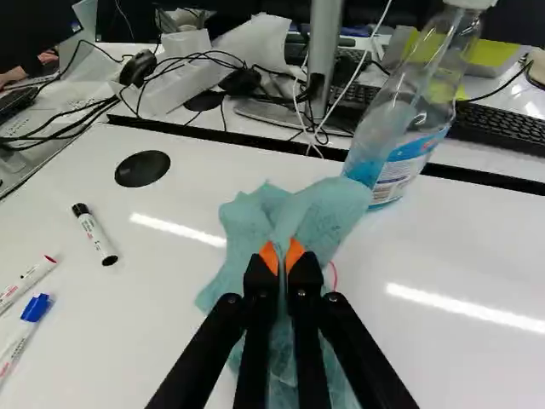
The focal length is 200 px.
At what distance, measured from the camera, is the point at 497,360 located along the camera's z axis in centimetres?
18.0

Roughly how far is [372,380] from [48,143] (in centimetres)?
65.8

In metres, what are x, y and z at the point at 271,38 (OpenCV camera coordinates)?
(-0.017, -0.353, 0.409)

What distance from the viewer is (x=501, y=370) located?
0.576ft

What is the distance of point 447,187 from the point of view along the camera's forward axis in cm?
30.5

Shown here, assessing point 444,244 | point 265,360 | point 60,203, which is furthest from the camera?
point 60,203

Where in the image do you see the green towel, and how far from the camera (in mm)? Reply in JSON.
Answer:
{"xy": [247, 224], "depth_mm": 199}

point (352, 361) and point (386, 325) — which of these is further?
point (386, 325)

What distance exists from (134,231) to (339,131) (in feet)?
1.164

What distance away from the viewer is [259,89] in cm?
43.6

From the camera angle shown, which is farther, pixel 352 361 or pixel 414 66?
pixel 414 66

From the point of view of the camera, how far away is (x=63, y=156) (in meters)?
0.357

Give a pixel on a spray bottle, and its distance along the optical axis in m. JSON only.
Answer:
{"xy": [396, 153], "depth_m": 0.200}

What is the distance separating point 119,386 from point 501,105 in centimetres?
77.7

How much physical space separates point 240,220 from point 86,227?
0.708ft

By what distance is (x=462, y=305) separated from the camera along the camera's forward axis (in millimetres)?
211

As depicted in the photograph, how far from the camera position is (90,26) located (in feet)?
2.260

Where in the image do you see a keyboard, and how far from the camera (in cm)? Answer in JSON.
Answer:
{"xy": [486, 123], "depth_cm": 34.5}

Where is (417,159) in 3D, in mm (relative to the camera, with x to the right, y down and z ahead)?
(145, -55, 213)

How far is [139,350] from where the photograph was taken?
0.626 ft
